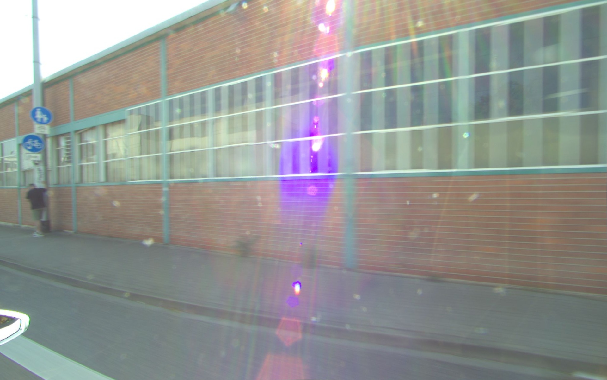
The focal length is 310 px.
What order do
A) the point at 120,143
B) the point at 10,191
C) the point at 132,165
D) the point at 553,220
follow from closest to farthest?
1. the point at 553,220
2. the point at 132,165
3. the point at 120,143
4. the point at 10,191

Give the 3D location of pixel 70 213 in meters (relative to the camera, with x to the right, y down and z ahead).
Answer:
(-8.07, 0.58, 10.73)

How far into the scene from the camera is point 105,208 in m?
9.47

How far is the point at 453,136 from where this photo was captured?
16.5 ft

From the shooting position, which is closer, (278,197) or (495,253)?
(495,253)

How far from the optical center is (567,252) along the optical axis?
3999mm

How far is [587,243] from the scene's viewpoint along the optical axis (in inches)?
153

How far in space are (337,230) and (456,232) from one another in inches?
72.8

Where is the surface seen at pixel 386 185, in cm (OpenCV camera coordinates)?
(132, -17, 496)

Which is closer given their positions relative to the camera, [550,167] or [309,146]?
[550,167]

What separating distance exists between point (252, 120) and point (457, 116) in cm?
376

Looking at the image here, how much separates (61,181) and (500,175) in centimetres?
1364

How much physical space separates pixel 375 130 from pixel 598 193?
3189mm

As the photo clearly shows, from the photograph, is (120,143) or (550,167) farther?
(120,143)

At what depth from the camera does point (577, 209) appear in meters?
3.95

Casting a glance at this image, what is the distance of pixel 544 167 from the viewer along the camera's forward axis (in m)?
4.19

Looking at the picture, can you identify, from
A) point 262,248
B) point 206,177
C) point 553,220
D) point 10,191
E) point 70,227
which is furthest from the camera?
point 10,191

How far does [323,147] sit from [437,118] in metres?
2.09

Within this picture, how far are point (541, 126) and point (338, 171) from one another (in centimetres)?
323

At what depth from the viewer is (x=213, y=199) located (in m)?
6.97

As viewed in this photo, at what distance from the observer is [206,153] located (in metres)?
8.06

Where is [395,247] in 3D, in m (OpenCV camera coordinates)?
(1.44, 0.79, 4.91)

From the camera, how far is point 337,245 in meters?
5.35
